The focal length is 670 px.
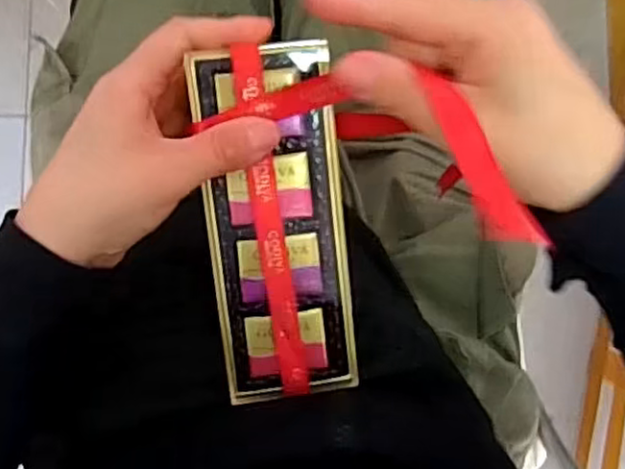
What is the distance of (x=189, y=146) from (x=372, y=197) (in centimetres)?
17.8

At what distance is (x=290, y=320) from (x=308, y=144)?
85 millimetres

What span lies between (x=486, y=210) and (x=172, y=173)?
0.429 feet

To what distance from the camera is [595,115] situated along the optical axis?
238mm

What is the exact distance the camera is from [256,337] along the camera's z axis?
330mm

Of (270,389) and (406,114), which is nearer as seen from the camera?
(406,114)

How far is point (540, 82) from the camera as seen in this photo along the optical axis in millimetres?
236

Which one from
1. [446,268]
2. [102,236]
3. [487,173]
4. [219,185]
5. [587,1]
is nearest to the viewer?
[487,173]

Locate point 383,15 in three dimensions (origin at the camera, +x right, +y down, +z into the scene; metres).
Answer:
(0.027, -0.083, 0.254)

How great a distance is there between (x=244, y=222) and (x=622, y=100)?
36.17 inches

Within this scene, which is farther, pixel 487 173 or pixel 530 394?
pixel 530 394

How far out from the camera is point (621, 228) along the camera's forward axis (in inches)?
10.13

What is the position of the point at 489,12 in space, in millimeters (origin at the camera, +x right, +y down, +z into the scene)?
(63, -79, 239)

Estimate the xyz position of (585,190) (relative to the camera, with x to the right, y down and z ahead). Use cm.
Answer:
(9.9, -1.6, 24.3)

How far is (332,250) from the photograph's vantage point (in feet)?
1.072

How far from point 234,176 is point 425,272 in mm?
163

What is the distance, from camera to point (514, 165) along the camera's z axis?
242mm

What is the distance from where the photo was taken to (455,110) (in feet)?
0.795

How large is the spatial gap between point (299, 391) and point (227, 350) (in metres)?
0.042

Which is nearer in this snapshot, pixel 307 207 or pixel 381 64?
pixel 381 64

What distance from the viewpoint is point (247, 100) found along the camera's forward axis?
301mm

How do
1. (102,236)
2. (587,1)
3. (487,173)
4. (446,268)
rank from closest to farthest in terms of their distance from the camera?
(487,173) → (102,236) → (446,268) → (587,1)

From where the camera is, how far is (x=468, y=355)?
411 mm
